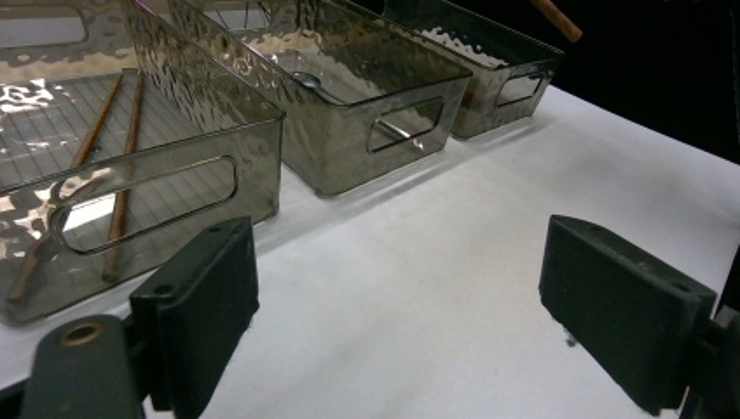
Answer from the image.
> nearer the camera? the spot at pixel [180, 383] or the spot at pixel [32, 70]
The spot at pixel [180, 383].
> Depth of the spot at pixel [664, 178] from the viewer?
40.7 cm.
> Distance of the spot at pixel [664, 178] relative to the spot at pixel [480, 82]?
24.0 cm.
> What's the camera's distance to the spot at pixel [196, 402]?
6.8 cm.
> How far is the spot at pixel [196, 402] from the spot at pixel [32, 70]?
39.9 cm.
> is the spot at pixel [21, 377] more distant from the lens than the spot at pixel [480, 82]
Nope.
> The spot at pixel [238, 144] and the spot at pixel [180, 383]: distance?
15.5 cm.
